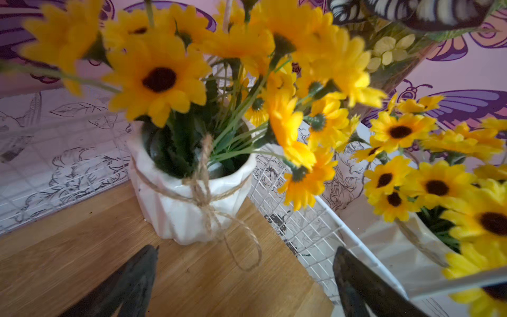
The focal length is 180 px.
To reach the white sunflower pot at (175, 217), the hand has to go left.
